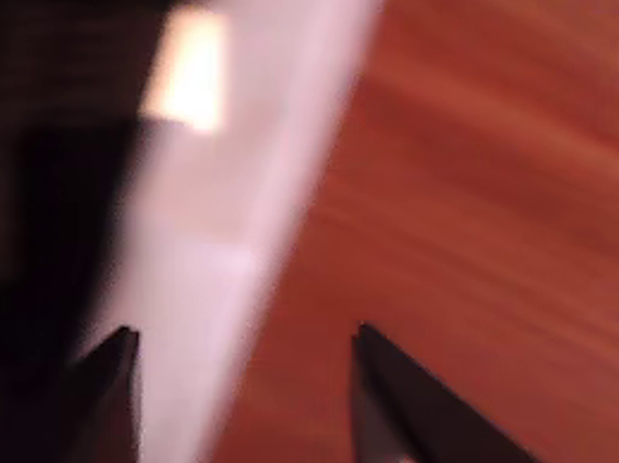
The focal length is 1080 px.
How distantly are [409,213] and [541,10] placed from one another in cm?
4.1

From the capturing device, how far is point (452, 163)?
0.187 metres

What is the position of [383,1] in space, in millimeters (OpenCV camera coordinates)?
(13, -40, 184)

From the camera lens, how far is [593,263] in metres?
0.186

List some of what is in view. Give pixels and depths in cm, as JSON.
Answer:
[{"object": "white strip", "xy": [287, 34], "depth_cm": 17.8}]

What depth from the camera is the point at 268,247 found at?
0.192 metres

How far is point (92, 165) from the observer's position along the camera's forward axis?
0.584 feet

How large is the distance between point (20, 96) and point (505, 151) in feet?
0.268

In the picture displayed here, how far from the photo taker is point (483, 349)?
19.1 cm

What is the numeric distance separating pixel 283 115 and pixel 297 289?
32 millimetres

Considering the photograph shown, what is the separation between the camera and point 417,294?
19.1 cm

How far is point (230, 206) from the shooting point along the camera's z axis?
0.186 m

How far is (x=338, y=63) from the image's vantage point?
18.6 centimetres

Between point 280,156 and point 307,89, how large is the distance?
1.3 cm

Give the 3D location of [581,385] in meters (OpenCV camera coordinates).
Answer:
(0.045, 0.025, 0.189)
